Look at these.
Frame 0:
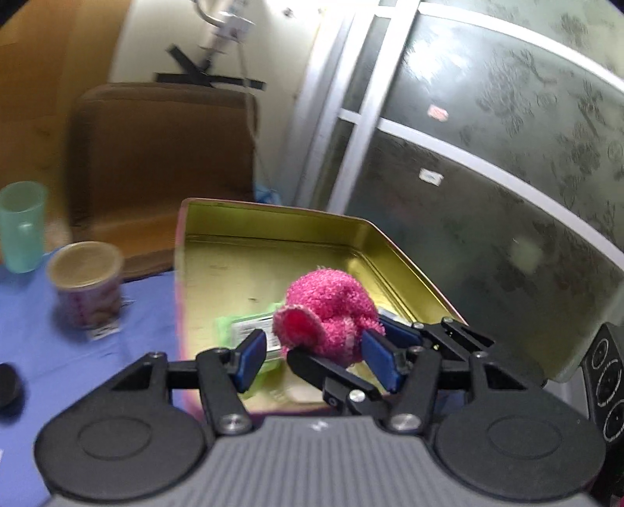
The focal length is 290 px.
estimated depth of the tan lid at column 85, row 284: 20.0 centimetres
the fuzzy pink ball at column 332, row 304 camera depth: 14.1 centimetres
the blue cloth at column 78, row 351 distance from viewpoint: 19.0 centimetres
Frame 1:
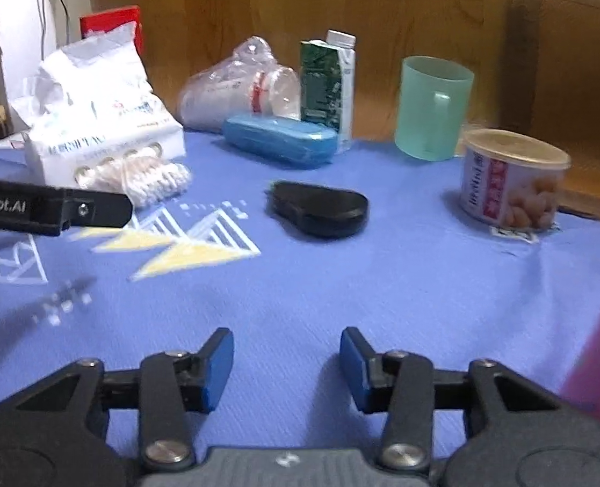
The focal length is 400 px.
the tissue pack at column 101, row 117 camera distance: 33.9 centimetres
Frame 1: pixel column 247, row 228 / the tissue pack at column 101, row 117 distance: 20.4 centimetres
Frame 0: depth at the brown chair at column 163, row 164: 40.3 centimetres
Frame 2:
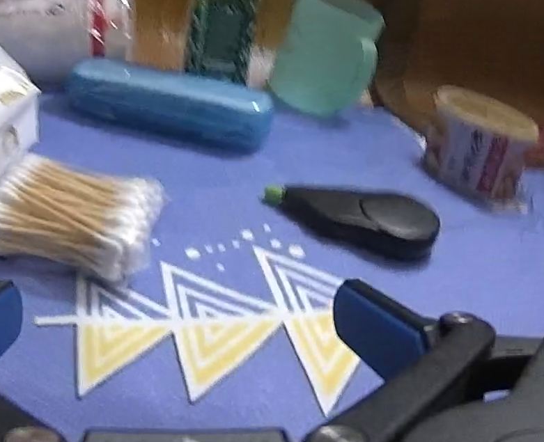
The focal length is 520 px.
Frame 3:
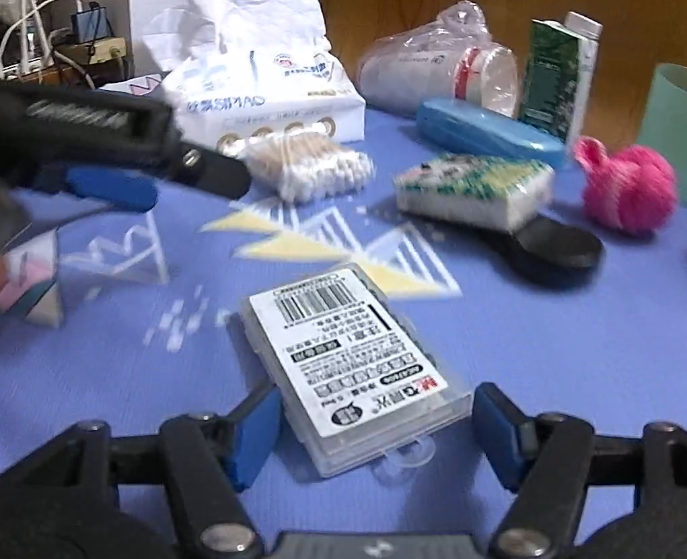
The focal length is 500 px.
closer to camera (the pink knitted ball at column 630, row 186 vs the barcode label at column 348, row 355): the barcode label
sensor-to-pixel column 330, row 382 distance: 13.8 centimetres
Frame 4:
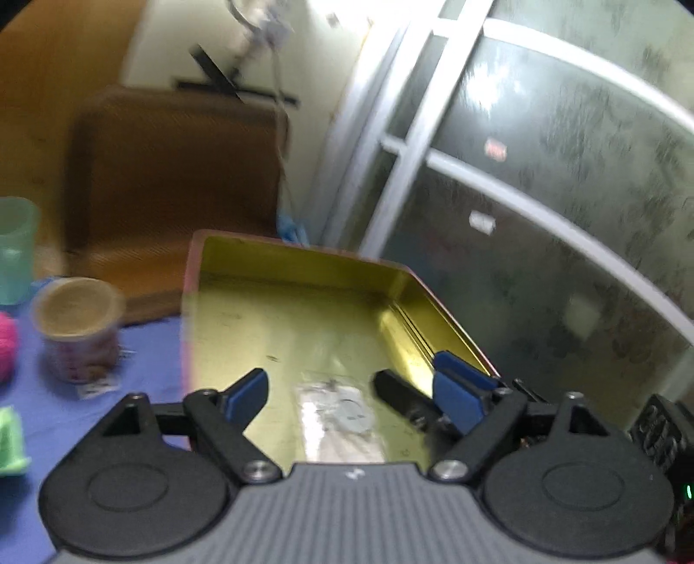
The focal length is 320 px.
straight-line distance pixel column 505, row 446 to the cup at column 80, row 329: 26.4 centimetres
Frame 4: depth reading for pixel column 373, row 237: 57.2 centimetres
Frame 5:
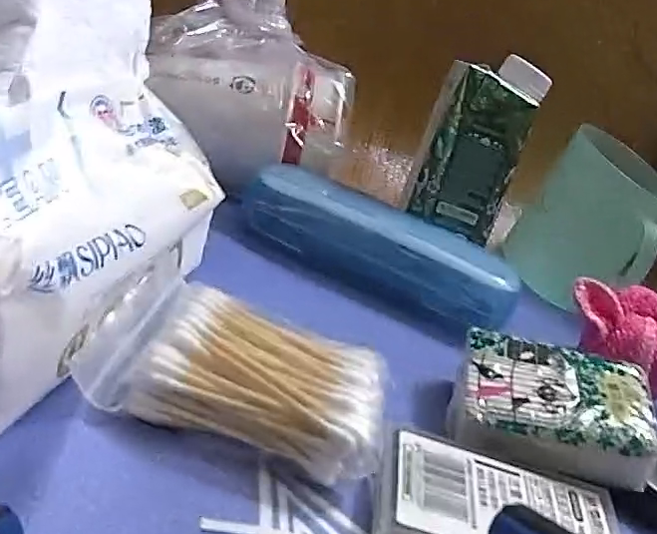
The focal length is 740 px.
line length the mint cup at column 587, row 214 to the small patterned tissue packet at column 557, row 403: 21.2 centimetres
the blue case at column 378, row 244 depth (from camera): 34.7 centimetres
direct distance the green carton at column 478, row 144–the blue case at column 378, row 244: 8.1 centimetres
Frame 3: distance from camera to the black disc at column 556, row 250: 22.4 centimetres
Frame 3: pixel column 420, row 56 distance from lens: 45.6 centimetres
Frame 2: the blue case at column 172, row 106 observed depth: 32.4 centimetres
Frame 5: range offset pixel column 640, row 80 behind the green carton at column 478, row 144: 13.4 centimetres
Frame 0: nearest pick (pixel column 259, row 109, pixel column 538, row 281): pixel column 538, row 281
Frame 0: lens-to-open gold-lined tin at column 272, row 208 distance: 41.3 centimetres
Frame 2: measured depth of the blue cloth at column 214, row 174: 30.1 centimetres
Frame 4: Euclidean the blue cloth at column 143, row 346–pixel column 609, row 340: 58.0 centimetres
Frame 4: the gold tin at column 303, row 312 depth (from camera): 39.0 centimetres
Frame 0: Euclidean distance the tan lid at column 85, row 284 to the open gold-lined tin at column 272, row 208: 27.6 centimetres
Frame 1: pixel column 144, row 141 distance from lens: 36.1 centimetres
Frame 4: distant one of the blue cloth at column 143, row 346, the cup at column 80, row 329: the blue cloth
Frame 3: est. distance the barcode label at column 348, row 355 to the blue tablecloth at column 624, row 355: 12.0 centimetres
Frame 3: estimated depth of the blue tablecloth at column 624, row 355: 18.2 centimetres
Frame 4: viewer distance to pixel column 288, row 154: 54.3 centimetres
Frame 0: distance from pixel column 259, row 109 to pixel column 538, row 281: 61.7 centimetres
